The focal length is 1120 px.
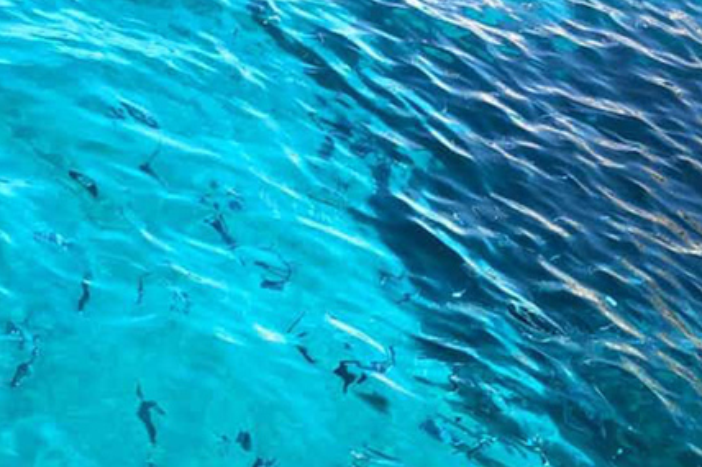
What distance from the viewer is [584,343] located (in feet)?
32.6

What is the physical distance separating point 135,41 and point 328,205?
9.18ft

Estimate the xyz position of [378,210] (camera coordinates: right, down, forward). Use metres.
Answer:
(0.26, -0.22, 10.89)

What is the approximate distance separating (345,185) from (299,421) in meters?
3.09

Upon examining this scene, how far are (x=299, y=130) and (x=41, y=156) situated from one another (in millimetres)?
2655

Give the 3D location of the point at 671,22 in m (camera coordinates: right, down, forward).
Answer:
(4.43, -2.93, 15.33)

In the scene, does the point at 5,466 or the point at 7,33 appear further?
the point at 7,33

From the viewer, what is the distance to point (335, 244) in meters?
10.3

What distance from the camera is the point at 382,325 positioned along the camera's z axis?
382 inches

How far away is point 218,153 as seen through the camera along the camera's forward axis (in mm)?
10858

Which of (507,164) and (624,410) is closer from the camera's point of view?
(624,410)

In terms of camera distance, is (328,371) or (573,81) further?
(573,81)

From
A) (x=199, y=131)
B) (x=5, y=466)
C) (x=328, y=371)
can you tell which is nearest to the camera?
(x=5, y=466)

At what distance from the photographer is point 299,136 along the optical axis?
1146cm

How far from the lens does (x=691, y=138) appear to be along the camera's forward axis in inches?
515

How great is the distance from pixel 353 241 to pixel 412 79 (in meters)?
3.08

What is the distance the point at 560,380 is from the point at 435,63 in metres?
4.98

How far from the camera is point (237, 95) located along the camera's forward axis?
1166 centimetres

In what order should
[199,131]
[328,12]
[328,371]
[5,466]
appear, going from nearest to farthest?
[5,466] → [328,371] → [199,131] → [328,12]

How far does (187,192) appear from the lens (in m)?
10.3

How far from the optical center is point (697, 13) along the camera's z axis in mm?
15712

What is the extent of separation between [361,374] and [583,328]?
2220mm

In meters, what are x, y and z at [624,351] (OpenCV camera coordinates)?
(2.45, 1.06, 9.90)
